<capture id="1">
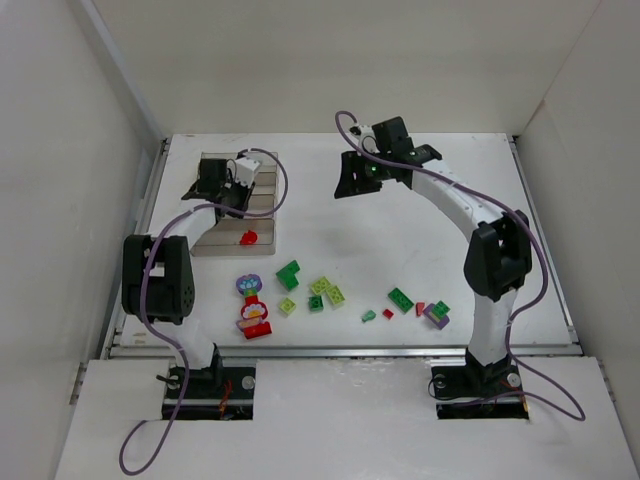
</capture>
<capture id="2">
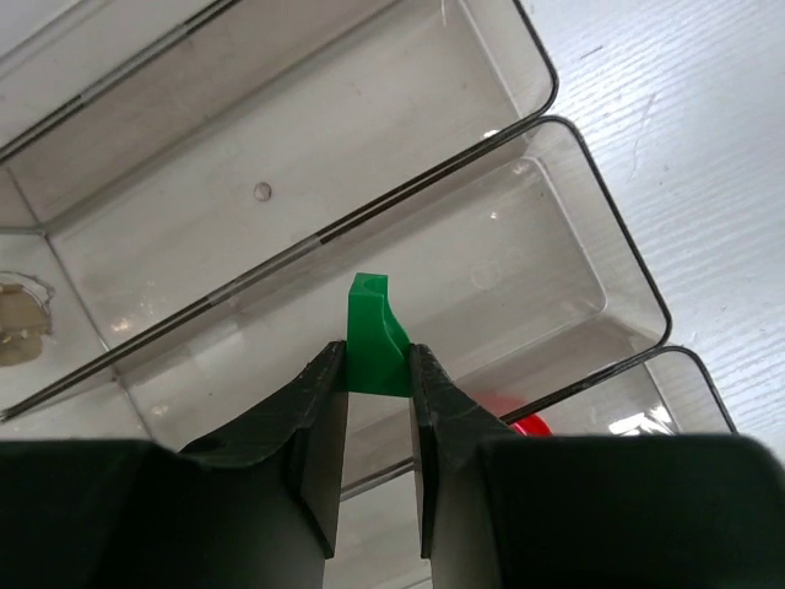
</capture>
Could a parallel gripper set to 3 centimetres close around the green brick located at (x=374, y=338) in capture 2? Yes
